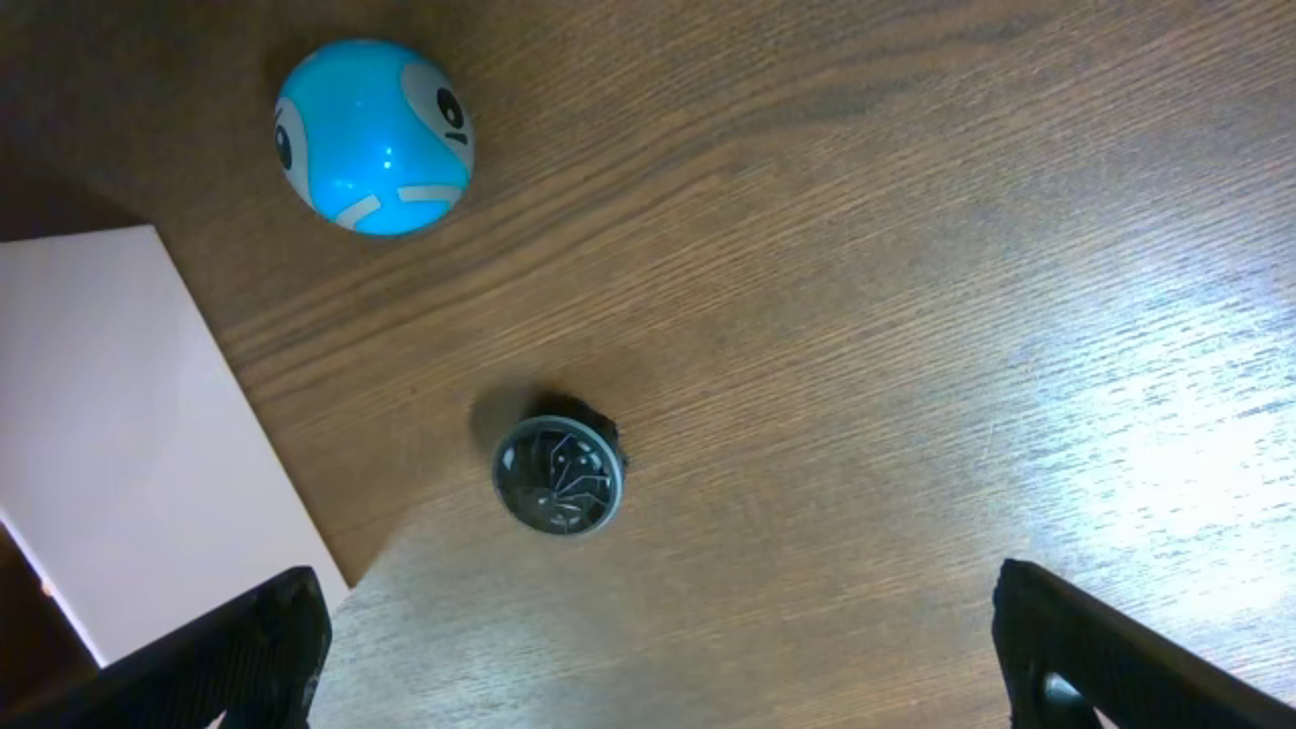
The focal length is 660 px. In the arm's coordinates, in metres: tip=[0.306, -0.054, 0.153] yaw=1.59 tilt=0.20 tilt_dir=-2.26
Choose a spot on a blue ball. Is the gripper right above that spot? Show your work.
Blue ball: pixel (371, 118)
Where the gripper would land: (709, 327)
Offset right in the image: about -0.097 m
Offset up in the image: about 0.073 m
Image right, in the arm's axes = (cos(yaw), sin(yaw)) = (cos(1.59), sin(1.59)) = (-0.019, 1.000)
Image up, in the arm's axes = (-sin(yaw), cos(yaw)) = (-1.000, -0.019)
Move = offset right * image right + offset up * image up = -0.097 * (-0.019, 1.000) + 0.073 * (-1.000, -0.019) = (-0.071, -0.098) m
Goal = tip + move = (0.306, -0.054) + (-0.071, -0.098) = (0.235, -0.152) m
Length of the move = sqrt((-0.071)^2 + (-0.098)^2) = 0.121 m
Lined up (within 0.02 m)? 0.121 >= 0.02, so no
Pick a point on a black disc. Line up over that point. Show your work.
Black disc: pixel (559, 466)
Where the gripper would land: (709, 327)
Offset right in the image: about -0.053 m
Offset up in the image: about -0.051 m
Image right, in the arm's axes = (cos(yaw), sin(yaw)) = (cos(1.59), sin(1.59)) = (-0.019, 1.000)
Image up, in the arm's axes = (-sin(yaw), cos(yaw)) = (-1.000, -0.019)
Move = offset right * image right + offset up * image up = -0.053 * (-0.019, 1.000) + (-0.051) * (-1.000, -0.019) = (0.052, -0.052) m
Goal = tip + move = (0.306, -0.054) + (0.052, -0.052) = (0.358, -0.106) m
Length of the move = sqrt(0.052^2 + (-0.052)^2) = 0.074 m
Lined up before moving (within 0.02 m)? 0.074 >= 0.02, so no
